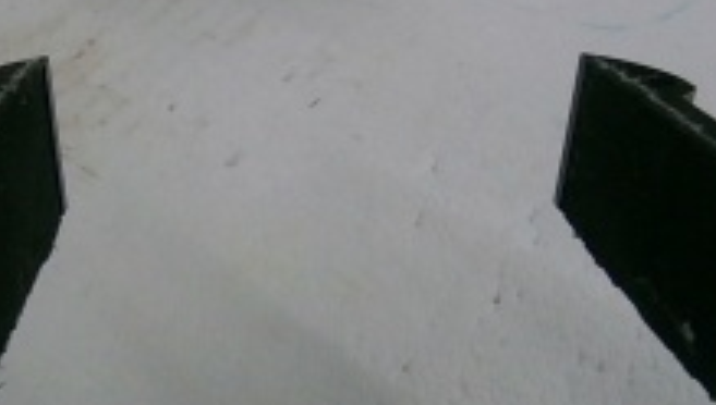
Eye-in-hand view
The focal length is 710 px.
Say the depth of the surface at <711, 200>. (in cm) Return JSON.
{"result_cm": 8.5}

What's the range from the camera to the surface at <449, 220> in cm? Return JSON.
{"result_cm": 18.7}

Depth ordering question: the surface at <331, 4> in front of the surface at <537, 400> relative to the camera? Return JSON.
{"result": false}

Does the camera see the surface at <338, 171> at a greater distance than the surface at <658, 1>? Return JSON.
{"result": false}

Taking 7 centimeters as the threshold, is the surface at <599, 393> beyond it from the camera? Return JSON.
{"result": true}

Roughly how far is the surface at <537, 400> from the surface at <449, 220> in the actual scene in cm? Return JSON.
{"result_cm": 4.9}

